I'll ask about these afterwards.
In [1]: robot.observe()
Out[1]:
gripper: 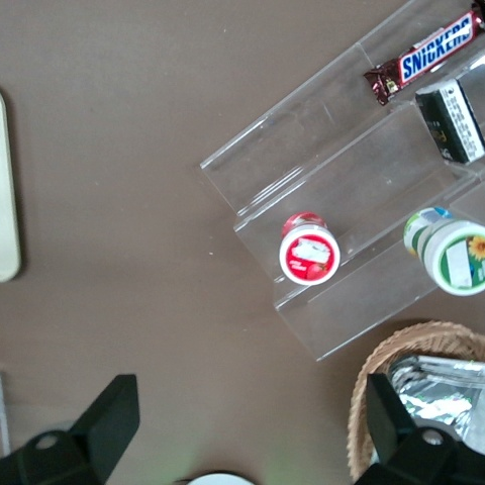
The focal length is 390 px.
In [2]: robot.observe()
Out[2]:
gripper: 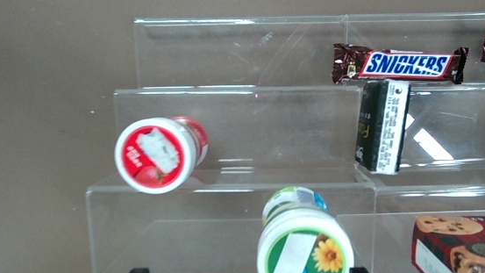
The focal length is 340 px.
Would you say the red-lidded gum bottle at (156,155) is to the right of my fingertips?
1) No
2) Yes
1
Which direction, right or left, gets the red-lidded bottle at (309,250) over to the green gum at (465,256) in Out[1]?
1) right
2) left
1
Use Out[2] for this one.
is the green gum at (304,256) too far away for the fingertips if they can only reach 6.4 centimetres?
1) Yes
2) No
2
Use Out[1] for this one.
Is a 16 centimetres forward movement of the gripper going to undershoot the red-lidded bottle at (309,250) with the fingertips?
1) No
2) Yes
2
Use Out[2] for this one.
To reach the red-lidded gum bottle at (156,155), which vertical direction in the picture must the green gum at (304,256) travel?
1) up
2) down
1
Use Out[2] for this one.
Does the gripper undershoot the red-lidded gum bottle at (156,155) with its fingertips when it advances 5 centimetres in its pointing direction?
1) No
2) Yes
2
